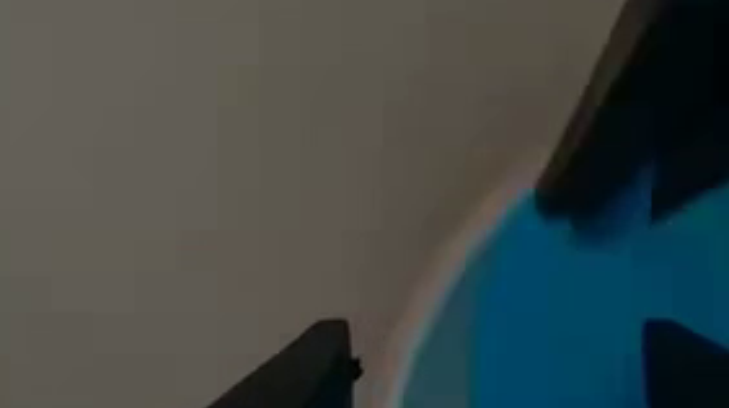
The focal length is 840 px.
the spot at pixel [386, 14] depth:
24.3 cm
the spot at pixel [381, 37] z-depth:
24.4 cm
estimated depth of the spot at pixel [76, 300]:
25.6 cm
